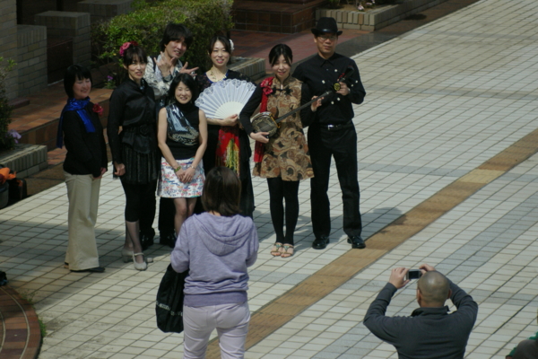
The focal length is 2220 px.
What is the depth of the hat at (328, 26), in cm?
1740.7
